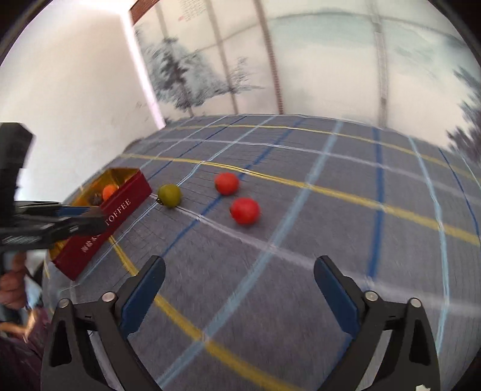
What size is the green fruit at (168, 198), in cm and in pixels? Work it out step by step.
Physical span ≈ 3.6 cm
Edge pixels: (168, 208), (170, 183)
Span in pixels = √((170 - 168)² + (208 - 183)²) = 25 px
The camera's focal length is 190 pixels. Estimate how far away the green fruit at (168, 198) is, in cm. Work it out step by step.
Depth = focal length · physical span / span in pixels = 190 · 3.6 / 25 = 27.4 cm
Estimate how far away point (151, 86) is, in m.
1.462
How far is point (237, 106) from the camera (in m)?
1.149
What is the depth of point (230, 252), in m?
0.190
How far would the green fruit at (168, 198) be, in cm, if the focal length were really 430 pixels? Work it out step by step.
Depth = focal length · physical span / span in pixels = 430 · 3.6 / 25 = 61.9 cm
